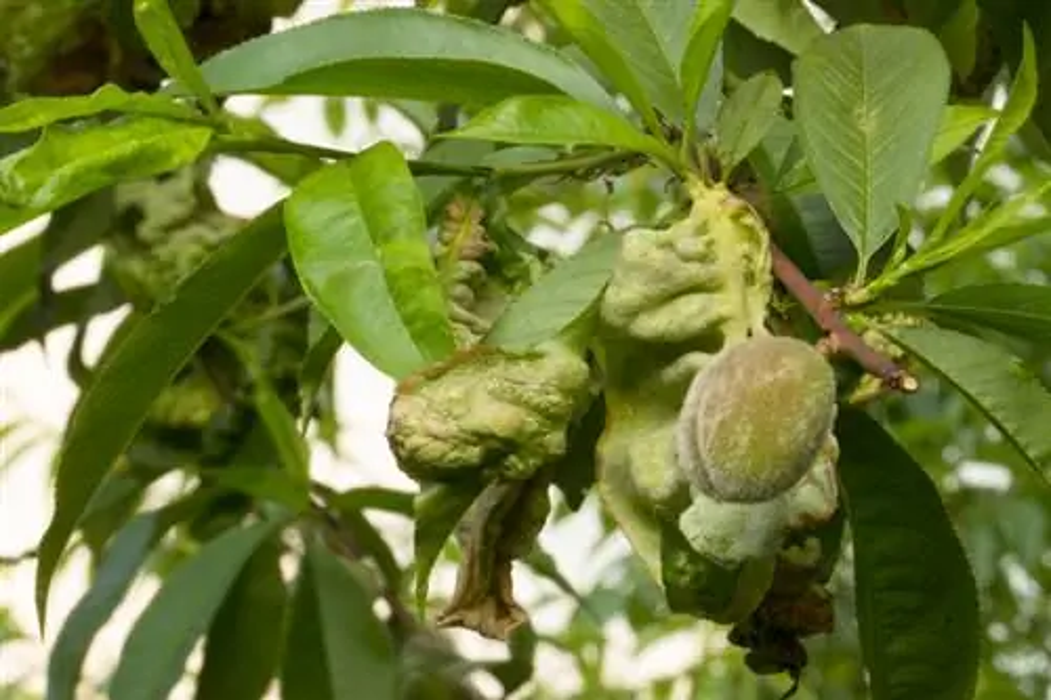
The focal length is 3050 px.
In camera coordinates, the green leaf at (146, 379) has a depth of 691 mm.
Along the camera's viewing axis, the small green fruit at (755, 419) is 586 mm out.
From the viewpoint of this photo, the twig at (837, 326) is 612 mm away.
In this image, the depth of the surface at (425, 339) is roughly 614 mm.
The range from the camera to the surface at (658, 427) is 633 mm.
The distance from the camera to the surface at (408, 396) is 602 mm.
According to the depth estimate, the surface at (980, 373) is 648 mm from the camera.
